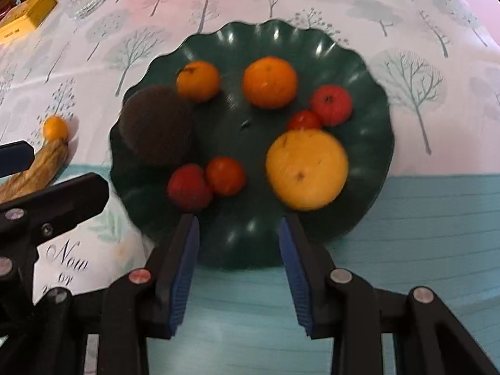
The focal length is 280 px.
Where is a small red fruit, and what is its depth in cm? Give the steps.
Location: (331, 102)
Endpoints: (319, 87), (345, 121)
Apparent size = sqrt((345 - 319)**2 + (121 - 87)**2) = 43 px
Physical size ~ 3.4 cm
Depth = focal length * physical size / apparent size = 280 * 3.4 / 43 = 22.1 cm
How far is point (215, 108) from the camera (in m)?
0.256
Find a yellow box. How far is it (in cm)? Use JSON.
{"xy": [28, 14], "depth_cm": 44.7}
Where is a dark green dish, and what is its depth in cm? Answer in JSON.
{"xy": [238, 225], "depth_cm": 20.0}
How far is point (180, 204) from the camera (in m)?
0.199
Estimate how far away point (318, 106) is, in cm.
21.4
